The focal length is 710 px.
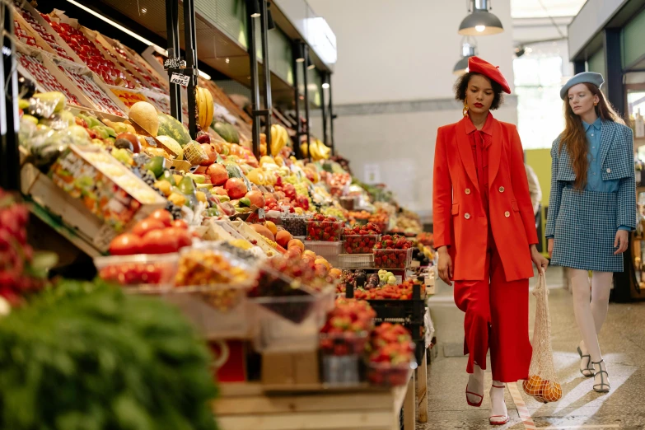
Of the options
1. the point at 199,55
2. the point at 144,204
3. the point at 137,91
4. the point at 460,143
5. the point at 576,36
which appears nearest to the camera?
the point at 144,204

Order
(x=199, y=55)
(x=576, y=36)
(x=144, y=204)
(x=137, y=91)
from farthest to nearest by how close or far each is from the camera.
(x=576, y=36), (x=199, y=55), (x=137, y=91), (x=144, y=204)

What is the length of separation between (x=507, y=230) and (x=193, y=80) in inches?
91.8

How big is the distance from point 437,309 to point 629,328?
7.31 ft

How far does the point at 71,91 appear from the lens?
13.0 feet

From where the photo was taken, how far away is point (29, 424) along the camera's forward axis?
1.35 meters

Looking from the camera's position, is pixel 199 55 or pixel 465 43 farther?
pixel 465 43

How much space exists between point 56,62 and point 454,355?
3438 mm

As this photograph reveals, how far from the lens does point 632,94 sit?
794cm

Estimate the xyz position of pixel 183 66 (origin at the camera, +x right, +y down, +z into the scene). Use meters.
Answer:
(-0.89, -0.95, 4.52)

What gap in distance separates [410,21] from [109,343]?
464 inches

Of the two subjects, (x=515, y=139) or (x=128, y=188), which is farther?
(x=515, y=139)

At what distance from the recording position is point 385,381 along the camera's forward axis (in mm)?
1948

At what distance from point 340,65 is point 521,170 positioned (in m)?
9.36

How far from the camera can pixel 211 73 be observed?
28.8ft

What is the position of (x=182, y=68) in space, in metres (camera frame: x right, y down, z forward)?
(-0.91, -0.95, 4.60)

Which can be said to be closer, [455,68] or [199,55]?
[199,55]

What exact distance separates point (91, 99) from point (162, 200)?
2069mm

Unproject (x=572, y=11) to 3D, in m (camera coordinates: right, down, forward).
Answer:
(5.52, -4.51, 15.62)

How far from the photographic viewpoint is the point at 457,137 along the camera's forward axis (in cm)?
360

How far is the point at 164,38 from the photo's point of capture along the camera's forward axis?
631cm

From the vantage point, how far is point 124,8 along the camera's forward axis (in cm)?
528

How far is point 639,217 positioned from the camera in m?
7.31
